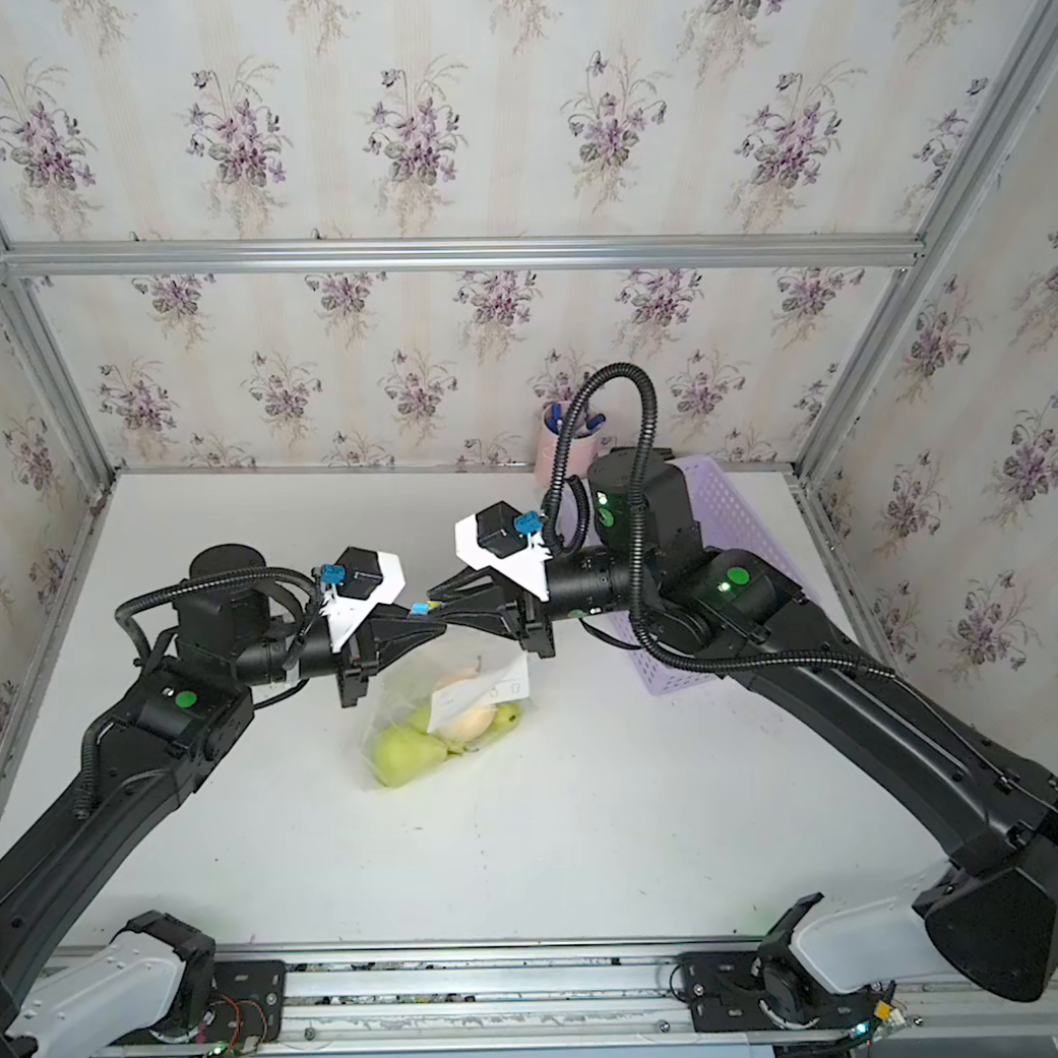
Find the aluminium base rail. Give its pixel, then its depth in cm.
(255, 1005), 73.2 cm
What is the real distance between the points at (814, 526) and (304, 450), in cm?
83.9
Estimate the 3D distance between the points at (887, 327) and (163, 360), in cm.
104.3
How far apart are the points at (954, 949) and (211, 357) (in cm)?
106.2
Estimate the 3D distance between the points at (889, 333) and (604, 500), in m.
0.765
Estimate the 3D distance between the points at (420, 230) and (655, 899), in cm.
86.0
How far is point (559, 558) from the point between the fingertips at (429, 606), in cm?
12.8
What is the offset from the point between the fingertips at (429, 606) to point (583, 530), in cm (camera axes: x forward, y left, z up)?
-4.2, -12.5, 6.5
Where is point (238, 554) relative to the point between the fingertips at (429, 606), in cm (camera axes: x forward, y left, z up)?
-6.7, 14.7, 4.6
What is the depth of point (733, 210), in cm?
96.1
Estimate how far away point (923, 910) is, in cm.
48.6
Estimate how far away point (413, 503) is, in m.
1.243
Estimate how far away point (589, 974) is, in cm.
77.9
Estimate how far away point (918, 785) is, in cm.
44.9
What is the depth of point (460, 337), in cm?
110.2
